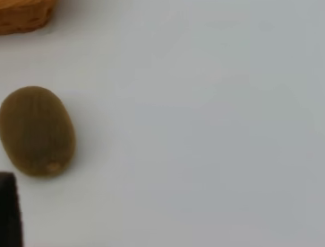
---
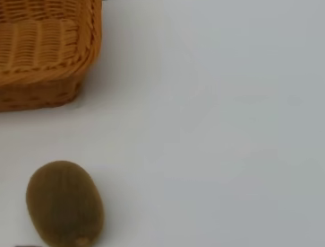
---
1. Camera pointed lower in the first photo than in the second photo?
yes
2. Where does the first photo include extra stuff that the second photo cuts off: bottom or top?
bottom
